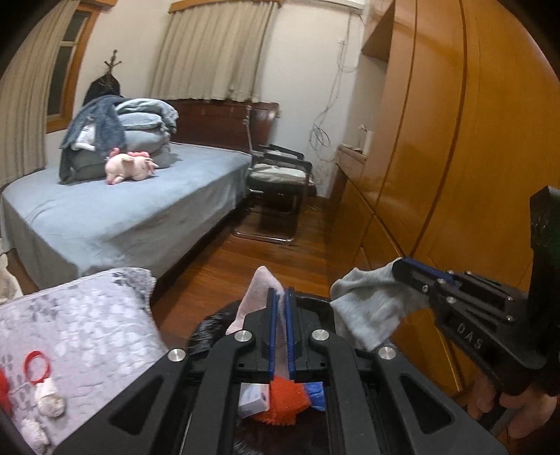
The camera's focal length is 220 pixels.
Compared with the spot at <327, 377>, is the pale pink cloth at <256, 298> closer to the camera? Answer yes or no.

no

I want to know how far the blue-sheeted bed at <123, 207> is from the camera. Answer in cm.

approximately 64.8 cm

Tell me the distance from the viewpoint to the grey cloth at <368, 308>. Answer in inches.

approximately 7.1 in

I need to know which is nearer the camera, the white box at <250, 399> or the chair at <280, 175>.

the white box

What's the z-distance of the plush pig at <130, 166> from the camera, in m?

approximately 0.883 m

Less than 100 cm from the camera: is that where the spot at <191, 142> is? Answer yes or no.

no

